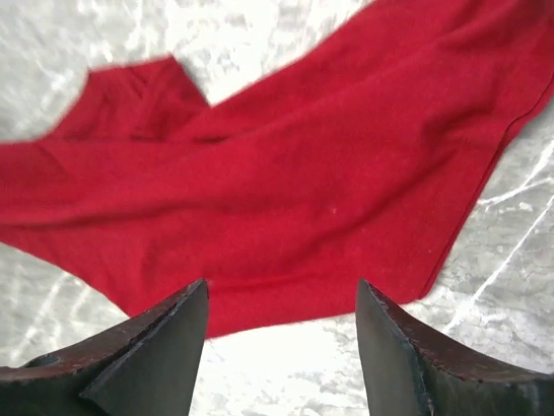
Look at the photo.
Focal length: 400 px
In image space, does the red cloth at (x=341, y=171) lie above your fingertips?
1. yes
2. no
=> 1. yes
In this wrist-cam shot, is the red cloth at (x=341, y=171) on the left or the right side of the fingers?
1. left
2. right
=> 2. right
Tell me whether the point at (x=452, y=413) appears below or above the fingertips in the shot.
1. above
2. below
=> 2. below
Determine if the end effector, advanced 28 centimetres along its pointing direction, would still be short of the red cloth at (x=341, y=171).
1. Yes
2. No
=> 2. No
